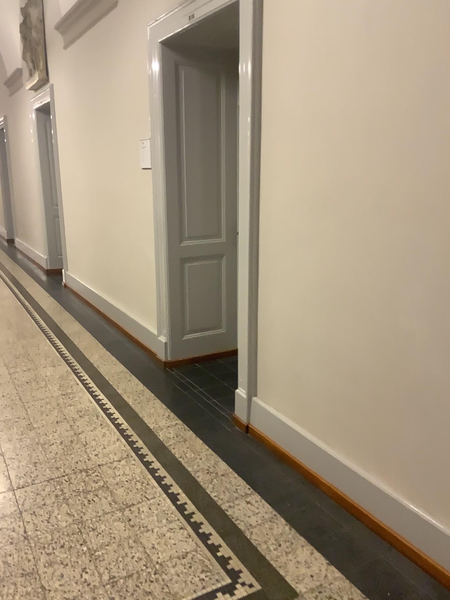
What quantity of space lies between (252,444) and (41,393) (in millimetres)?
1562

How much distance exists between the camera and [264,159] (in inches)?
106

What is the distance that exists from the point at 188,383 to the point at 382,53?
8.38 ft

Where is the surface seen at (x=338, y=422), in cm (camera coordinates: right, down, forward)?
(53, 57, 242)

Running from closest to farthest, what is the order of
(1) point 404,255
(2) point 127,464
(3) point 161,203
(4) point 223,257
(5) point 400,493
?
(1) point 404,255, (5) point 400,493, (2) point 127,464, (3) point 161,203, (4) point 223,257

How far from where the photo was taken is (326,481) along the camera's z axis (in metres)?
2.49

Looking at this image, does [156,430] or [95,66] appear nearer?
[156,430]

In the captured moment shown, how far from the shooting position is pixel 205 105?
381cm

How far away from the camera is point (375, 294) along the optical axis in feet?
6.94

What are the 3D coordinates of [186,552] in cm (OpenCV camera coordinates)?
(-15, 101, 208)

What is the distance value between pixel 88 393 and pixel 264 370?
4.43ft

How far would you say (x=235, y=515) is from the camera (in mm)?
2302

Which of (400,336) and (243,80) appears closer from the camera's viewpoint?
(400,336)

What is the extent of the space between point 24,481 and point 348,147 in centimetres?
217

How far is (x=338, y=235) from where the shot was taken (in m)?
2.26

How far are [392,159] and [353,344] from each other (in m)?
0.79

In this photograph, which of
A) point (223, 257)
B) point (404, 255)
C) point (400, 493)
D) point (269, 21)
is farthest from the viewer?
point (223, 257)

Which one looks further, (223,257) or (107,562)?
(223,257)

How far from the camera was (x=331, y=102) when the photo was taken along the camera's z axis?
7.21 ft

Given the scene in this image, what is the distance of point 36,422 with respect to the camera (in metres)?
3.15

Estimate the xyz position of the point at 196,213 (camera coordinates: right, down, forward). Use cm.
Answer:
(-22, -66, 397)

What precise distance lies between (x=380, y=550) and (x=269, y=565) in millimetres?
453

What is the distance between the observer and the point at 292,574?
1972 mm
